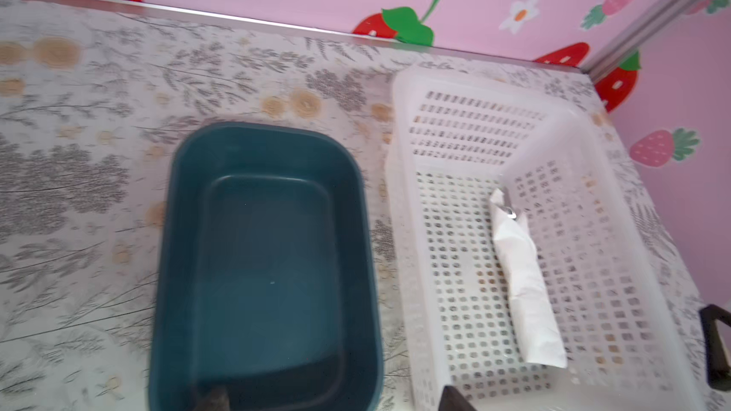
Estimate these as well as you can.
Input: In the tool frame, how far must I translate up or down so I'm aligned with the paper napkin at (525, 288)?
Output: It's 4.7in down in the gripper's frame.
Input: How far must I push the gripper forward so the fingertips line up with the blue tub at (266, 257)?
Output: Something like 7.5in.
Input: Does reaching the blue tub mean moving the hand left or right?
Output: From what I can see, left.
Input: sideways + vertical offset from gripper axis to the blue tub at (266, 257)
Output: Move 2.7in to the left and 2.3in down.
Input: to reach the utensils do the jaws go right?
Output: yes
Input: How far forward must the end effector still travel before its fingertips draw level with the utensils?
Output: Estimated 11.2in.
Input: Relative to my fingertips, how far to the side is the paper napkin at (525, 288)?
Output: About 9.1in to the right.
